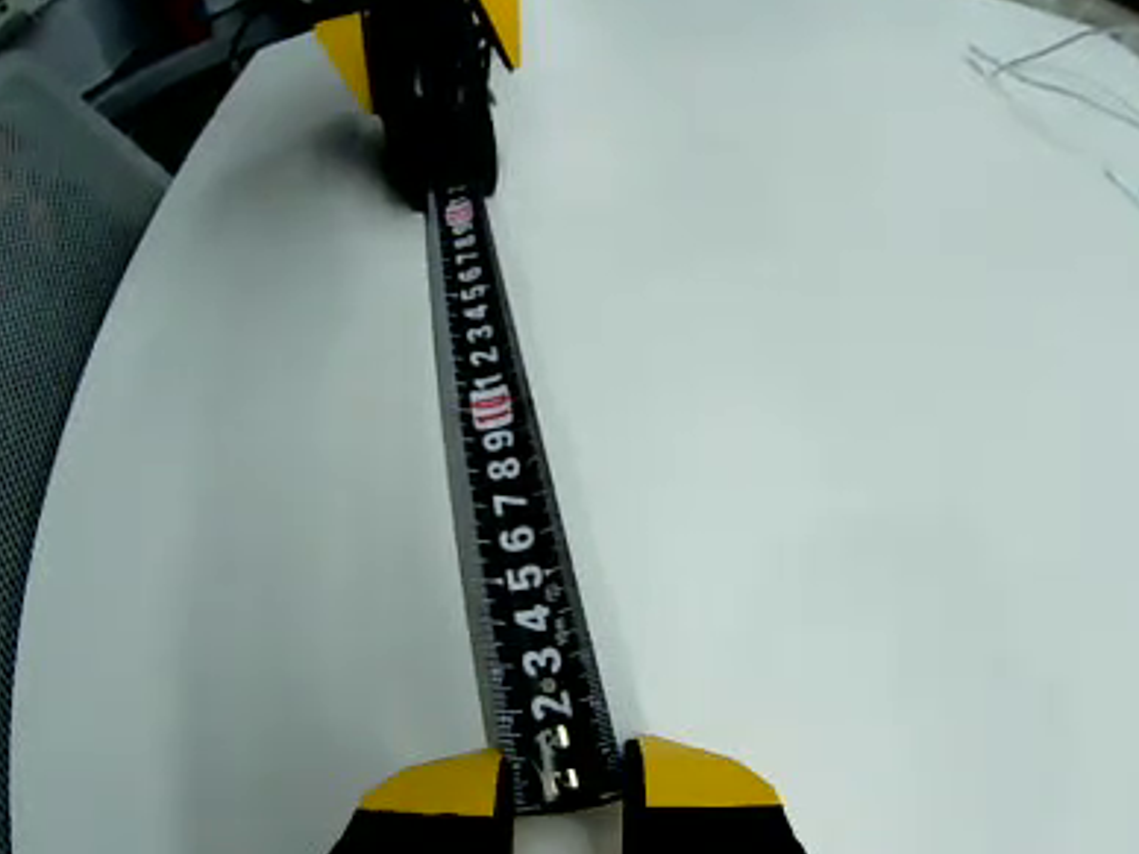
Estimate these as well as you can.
<question>The black tape measure at 541,688: how wide? (in cm)</question>
<answer>2.5 cm.</answer>
